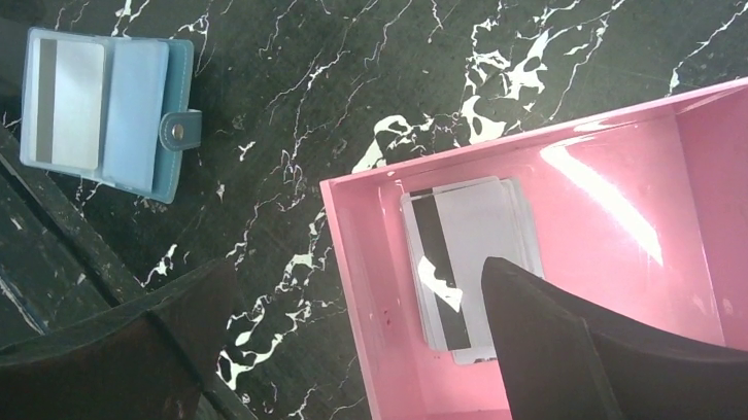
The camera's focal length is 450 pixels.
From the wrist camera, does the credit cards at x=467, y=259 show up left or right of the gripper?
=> The answer is right.
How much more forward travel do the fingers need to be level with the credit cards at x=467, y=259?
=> Around 5.0 cm forward.
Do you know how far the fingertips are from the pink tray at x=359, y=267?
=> Estimated at 6.3 cm.
